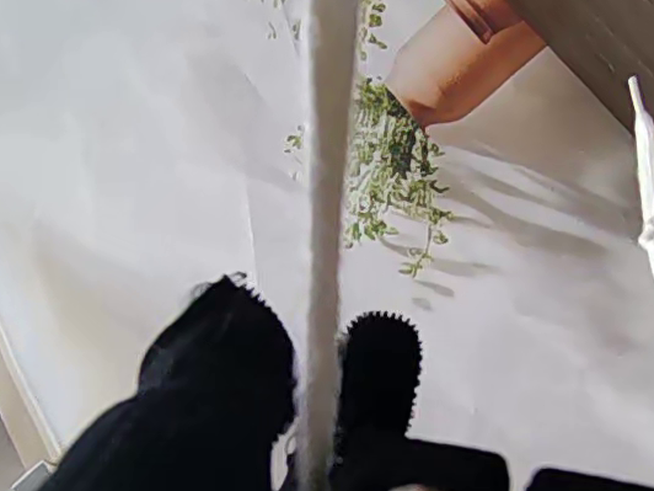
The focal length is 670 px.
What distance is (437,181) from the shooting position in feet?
1.686

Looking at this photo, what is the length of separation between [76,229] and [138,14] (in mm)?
198

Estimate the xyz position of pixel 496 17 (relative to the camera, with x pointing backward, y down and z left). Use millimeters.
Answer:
(-518, -164, -126)

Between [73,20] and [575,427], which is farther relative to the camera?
[73,20]

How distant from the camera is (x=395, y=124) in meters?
0.538

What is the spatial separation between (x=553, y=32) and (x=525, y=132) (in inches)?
2.68

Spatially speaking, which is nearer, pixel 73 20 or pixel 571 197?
pixel 571 197

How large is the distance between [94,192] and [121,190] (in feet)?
0.091

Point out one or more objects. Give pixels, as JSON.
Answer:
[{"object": "white strand", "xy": [327, 159]}]

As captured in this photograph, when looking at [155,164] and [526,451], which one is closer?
[526,451]

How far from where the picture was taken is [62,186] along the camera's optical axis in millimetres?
645

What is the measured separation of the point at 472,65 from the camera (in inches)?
20.50

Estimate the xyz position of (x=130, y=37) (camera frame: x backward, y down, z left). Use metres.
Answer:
(-0.649, -0.178, 0.170)

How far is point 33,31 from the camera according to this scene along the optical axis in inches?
27.12

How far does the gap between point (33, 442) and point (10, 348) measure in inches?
3.49

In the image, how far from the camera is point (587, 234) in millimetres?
459

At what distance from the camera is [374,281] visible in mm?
519

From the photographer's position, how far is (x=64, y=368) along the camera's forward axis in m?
0.607
